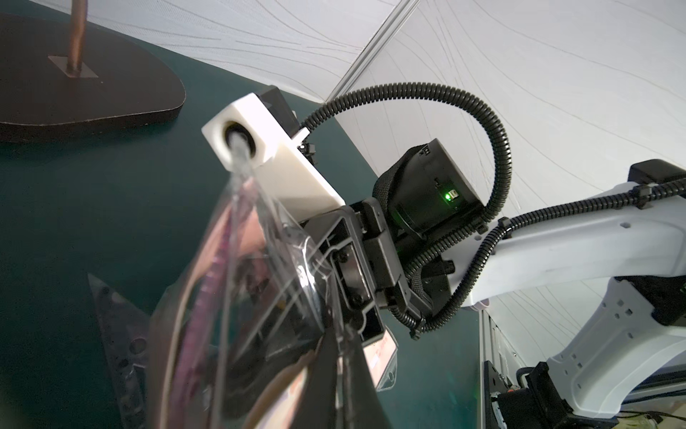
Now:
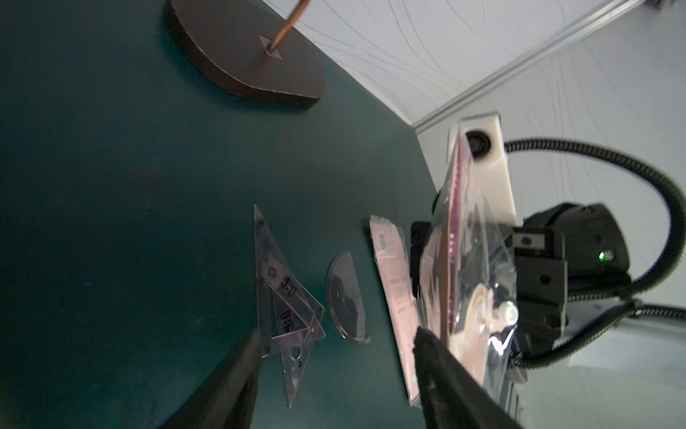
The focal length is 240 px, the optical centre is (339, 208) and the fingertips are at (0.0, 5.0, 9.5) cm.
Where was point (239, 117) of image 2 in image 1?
[50, 169]
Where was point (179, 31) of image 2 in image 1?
out of view
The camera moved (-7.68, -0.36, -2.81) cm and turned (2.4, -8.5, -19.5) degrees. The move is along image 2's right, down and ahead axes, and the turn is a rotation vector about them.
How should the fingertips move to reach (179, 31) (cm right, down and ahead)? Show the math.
Match in image 1: out of view, so can't triangulate
Estimated depth ≈ 20.3 cm
Right of the camera ≈ -13.6 cm
Down from the camera ≈ -14.1 cm
From the fingertips = (right, down, depth) - fingertips = (-13.6, -14.1, 20.3) - (0.0, 5.0, 9.5) = (-13.6, -19.1, 10.8) cm
Between the fingers? no
